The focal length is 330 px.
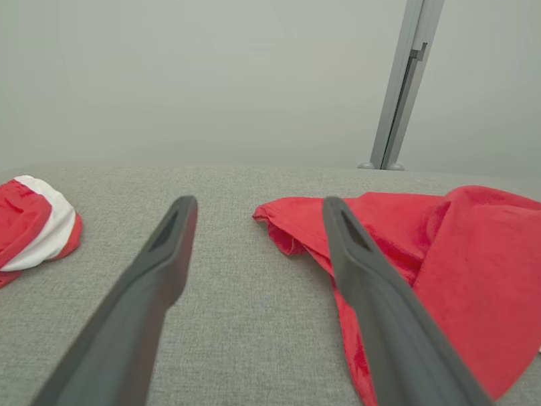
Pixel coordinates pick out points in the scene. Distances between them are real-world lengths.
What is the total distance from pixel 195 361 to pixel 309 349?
0.230ft

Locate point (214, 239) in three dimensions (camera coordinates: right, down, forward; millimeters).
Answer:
(-50, 32, 290)

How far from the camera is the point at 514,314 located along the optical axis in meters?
0.206

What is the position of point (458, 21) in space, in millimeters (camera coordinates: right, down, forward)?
(356, -343, 590)

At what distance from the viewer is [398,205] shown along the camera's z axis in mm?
303

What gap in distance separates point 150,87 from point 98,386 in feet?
2.273

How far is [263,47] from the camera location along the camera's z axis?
2.011ft

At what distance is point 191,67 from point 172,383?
58.9cm

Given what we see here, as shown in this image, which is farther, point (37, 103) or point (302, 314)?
point (37, 103)

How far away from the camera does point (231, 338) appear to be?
212 mm

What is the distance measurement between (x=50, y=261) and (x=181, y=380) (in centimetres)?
15.2

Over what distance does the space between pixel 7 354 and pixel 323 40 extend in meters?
0.632

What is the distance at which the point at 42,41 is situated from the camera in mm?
604

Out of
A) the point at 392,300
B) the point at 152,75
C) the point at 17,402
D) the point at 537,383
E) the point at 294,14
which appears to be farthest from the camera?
the point at 152,75

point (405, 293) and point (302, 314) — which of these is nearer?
point (405, 293)

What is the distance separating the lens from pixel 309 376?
19.5cm

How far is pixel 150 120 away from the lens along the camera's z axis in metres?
0.693

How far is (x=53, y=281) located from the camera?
24.3 centimetres

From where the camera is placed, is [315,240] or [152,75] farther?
[152,75]

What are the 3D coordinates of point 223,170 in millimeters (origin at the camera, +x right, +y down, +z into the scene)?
(-62, -43, 422)

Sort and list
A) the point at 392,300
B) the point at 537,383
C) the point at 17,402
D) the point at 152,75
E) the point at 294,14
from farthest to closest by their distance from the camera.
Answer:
the point at 152,75 > the point at 294,14 > the point at 537,383 > the point at 17,402 > the point at 392,300

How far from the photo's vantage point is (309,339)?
0.701 ft

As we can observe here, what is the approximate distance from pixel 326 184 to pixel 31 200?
0.305 metres
